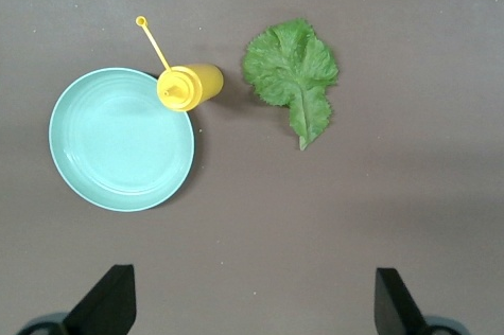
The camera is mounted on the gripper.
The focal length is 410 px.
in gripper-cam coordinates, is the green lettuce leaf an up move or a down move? Up
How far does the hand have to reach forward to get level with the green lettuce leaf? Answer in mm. 392 mm
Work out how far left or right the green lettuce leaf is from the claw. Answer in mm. Right: 19 mm
